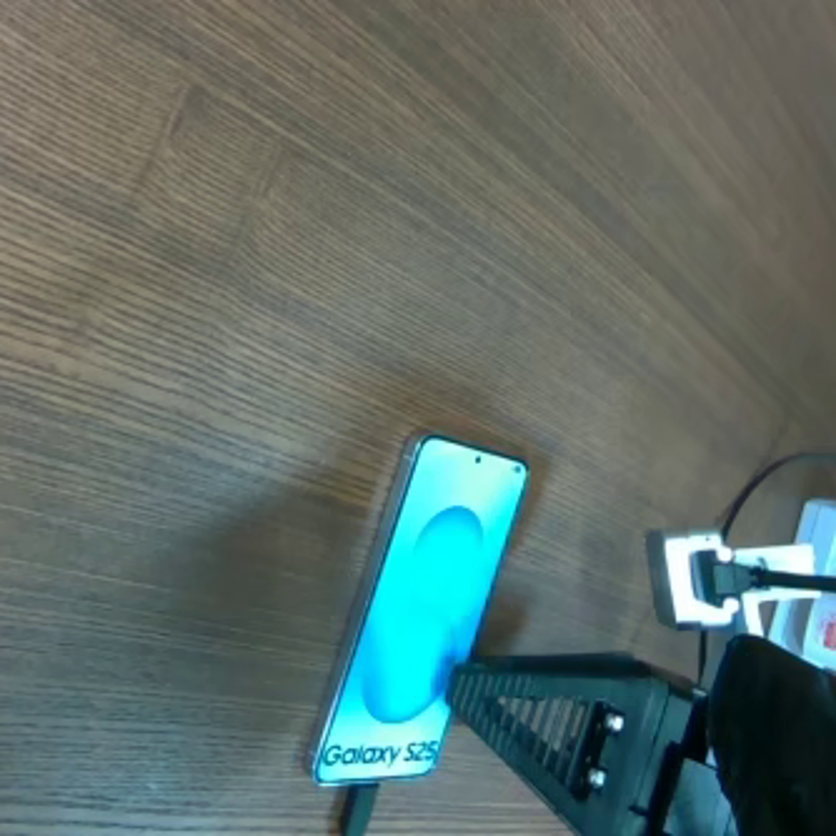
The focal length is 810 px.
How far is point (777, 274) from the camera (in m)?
0.473
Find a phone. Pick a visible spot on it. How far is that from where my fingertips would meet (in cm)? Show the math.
Where the fingertips would meet: pixel (323, 674), depth ~ 9.5 cm
Phone: pixel (461, 481), depth ~ 33.0 cm
Forward = object depth - fingertip depth = 33.0 - 9.5 = 23.5 cm
Right of the fingertips ~ 5.4 cm
Down from the fingertips ~ 0.5 cm
Distance = sqrt(forward**2 + right**2 + down**2) = sqrt(23.5**2 + 5.4**2 + 0.5**2) = 24.1 cm
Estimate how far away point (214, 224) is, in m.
0.254
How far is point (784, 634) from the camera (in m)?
0.555
